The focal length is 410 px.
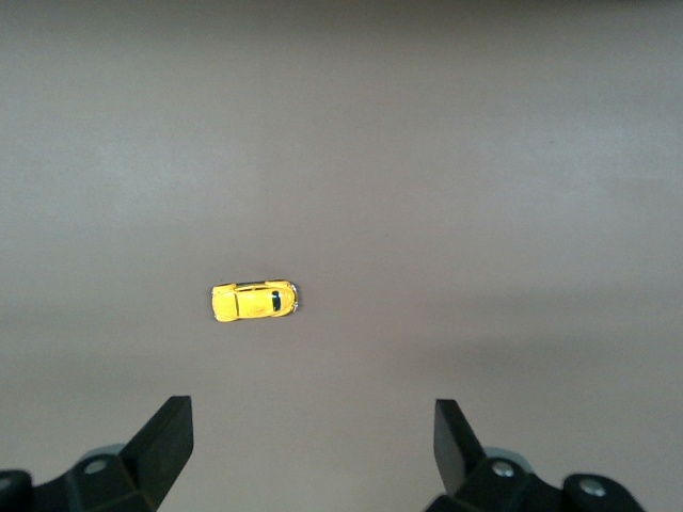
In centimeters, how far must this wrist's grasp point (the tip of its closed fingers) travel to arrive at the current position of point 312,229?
38.9

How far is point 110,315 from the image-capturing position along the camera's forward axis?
1.804ft

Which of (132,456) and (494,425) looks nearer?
(132,456)

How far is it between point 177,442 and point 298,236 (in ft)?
1.354

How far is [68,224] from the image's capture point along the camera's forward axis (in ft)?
1.758

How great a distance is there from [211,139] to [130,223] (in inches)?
6.05

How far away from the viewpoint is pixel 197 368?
22.01 inches

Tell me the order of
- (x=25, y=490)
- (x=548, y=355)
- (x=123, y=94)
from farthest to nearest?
(x=548, y=355) > (x=123, y=94) > (x=25, y=490)

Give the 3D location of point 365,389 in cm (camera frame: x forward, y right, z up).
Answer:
(56.3, 2.9, -18.0)

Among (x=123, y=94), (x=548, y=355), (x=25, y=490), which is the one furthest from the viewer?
(x=548, y=355)

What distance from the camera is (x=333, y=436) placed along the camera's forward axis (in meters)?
0.570

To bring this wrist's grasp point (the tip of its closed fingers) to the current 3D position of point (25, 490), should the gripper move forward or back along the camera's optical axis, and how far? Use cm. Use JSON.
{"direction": "back", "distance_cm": 6.0}

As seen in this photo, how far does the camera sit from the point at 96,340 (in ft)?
1.816

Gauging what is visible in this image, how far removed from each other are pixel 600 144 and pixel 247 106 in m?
0.456

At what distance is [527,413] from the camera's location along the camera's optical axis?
1.857 ft

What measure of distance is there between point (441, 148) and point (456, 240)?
12.0 centimetres

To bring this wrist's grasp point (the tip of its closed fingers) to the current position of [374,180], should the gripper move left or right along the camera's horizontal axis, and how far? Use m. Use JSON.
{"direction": "right", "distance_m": 0.049}

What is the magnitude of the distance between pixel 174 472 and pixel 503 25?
0.582m

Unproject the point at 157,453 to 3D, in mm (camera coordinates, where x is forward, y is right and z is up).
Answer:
(121, -55, -58)

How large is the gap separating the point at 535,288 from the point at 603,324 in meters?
0.108

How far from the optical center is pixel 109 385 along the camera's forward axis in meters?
0.560

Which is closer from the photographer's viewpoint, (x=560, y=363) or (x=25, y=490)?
(x=25, y=490)

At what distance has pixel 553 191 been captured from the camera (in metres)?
0.535

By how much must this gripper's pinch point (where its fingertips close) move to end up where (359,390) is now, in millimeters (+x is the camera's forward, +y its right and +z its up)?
(399, 31, -122)

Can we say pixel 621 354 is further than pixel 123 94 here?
Yes

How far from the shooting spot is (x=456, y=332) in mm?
554

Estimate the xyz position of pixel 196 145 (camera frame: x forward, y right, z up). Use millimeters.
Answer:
(526, -188, 143)
